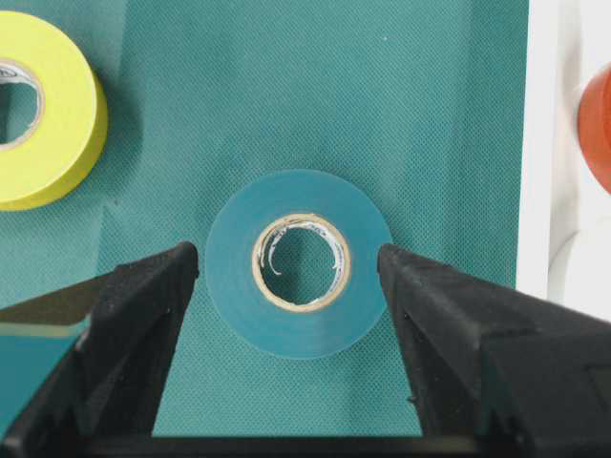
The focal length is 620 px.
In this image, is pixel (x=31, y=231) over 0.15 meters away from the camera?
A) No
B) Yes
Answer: B)
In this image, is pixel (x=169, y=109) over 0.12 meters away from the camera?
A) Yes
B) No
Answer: A)
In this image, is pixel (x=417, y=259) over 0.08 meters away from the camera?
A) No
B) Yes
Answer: B)
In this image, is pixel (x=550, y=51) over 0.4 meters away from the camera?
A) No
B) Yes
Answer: A)
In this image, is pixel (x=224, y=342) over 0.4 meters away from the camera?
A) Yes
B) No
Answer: B)
